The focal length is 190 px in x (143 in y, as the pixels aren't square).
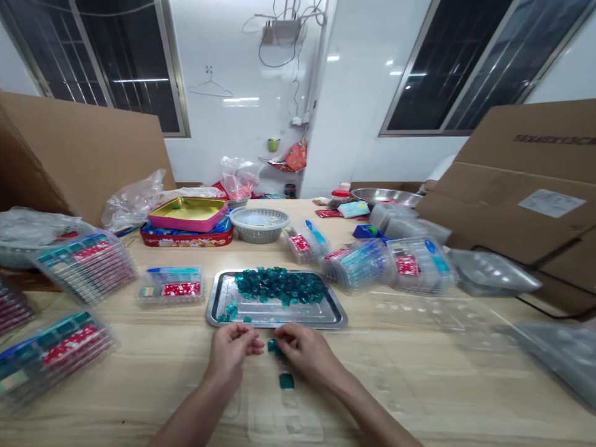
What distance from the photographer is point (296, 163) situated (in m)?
1.794

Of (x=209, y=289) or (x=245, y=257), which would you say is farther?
(x=245, y=257)

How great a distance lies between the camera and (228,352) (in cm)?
26.8

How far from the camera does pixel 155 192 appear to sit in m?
0.635

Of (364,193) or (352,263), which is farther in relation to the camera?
(364,193)

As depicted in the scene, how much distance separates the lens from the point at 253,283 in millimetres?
509

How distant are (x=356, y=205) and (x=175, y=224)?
850 mm

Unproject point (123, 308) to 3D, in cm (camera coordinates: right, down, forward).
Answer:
(-41.3, 27.6, 37.0)

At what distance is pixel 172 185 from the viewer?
3.446 ft

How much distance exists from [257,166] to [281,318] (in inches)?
33.21

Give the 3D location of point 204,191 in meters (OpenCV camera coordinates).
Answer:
(-0.386, -0.178, 0.740)

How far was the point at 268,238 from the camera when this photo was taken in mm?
717

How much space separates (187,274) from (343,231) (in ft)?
2.287

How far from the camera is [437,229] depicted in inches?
31.16

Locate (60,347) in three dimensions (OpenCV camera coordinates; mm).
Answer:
(-387, 278, 224)

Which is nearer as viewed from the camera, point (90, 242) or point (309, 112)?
point (90, 242)

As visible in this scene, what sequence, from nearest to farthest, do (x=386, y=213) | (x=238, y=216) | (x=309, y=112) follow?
1. (x=238, y=216)
2. (x=386, y=213)
3. (x=309, y=112)

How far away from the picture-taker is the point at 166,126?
1625mm

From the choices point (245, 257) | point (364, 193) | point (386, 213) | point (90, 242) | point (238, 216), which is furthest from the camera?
point (364, 193)

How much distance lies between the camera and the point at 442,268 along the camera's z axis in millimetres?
570

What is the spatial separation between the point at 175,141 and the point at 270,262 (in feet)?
6.486

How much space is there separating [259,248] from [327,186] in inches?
58.96

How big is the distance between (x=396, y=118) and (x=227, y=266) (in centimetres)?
259.2
